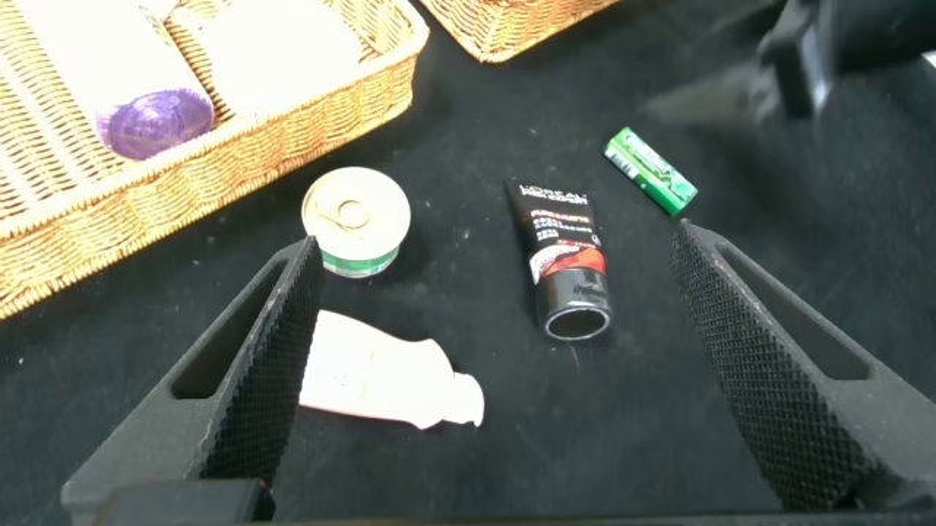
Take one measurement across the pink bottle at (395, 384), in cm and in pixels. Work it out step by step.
Real size ≈ 4.5 cm
Opposite edges: (388, 419), (405, 341)
Apparent size = √((405 - 388)² + (419 - 341)²) = 80 px
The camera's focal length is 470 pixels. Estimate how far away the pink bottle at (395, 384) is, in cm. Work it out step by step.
Depth = focal length · real size / apparent size = 470 · 4.5 / 80 = 26.4 cm
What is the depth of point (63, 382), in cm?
25.1
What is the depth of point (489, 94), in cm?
40.7
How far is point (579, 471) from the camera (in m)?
0.289
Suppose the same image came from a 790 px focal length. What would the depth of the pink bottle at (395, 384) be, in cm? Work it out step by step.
Depth = focal length · real size / apparent size = 790 · 4.5 / 80 = 44.4 cm
